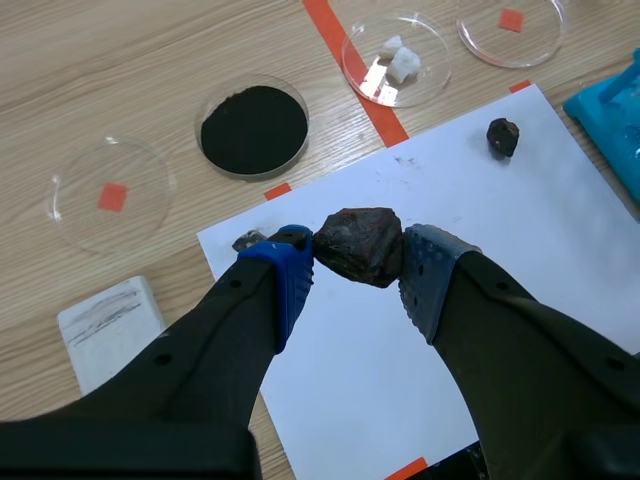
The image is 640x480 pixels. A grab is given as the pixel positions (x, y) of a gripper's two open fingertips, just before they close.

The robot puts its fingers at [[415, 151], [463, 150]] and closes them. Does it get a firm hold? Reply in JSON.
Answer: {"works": false, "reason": "misses"}

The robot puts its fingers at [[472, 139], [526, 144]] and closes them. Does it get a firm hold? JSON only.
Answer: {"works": true}

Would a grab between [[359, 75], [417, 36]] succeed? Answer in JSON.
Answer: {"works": true}

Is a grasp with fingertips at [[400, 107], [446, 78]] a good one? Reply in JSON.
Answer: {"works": false, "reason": "misses"}

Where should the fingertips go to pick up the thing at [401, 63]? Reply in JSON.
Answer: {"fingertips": [[376, 80], [418, 47]]}

